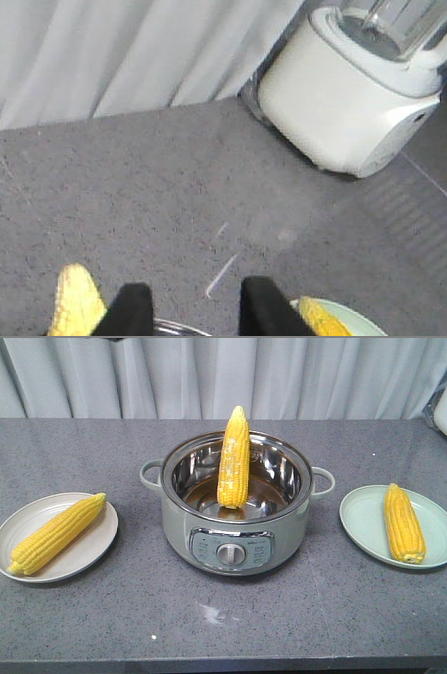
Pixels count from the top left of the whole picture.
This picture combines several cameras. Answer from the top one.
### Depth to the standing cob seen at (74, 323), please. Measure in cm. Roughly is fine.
31cm.

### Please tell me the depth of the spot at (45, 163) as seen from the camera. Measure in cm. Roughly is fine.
64cm.

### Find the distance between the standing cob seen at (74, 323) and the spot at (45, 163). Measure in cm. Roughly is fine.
35cm.

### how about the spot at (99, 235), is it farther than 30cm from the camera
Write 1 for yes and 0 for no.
1

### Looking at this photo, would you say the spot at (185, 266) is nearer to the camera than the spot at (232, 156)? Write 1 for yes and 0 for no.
1

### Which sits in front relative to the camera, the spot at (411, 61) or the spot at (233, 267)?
The spot at (233, 267).

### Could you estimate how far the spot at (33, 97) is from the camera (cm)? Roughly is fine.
62cm.

